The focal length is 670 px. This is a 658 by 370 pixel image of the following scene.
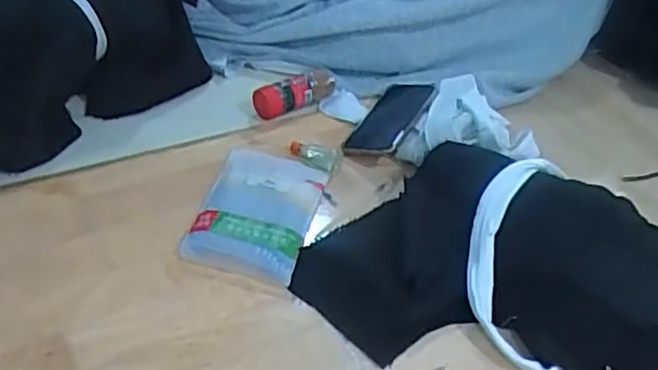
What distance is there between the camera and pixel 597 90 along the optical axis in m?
0.968

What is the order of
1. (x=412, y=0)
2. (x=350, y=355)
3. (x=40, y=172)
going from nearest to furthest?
(x=350, y=355)
(x=40, y=172)
(x=412, y=0)

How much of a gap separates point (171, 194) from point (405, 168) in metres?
0.269

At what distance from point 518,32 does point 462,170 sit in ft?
1.195

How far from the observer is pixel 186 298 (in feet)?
2.018

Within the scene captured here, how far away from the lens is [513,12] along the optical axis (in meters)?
0.955

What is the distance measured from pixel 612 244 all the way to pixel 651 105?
448 mm

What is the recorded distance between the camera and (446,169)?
2.323ft

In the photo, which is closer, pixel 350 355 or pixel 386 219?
pixel 350 355

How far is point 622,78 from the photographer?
3.296 ft

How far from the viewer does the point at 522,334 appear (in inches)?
23.61

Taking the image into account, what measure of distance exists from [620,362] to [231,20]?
2.214 feet

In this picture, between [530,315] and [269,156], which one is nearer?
[530,315]

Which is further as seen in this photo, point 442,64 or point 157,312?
point 442,64

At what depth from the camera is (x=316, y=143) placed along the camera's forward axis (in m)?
0.804

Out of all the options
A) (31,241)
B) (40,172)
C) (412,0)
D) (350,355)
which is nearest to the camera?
(350,355)

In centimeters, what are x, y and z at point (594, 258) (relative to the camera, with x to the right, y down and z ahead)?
(23.3, 6.5, 58.8)

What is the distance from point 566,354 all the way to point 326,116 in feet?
1.383

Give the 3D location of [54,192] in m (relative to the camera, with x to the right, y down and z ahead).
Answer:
(-0.285, 0.008, 0.691)

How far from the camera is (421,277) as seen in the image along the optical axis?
1.943 feet

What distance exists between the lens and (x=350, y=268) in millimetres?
634

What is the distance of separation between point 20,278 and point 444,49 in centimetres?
62.6

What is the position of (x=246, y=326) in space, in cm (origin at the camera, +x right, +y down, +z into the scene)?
(-7.4, 12.8, 60.0)
